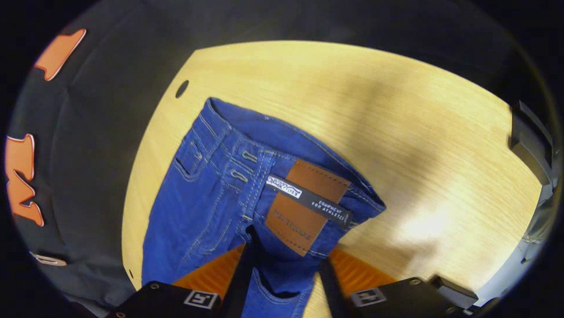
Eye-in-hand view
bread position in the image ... not in frame
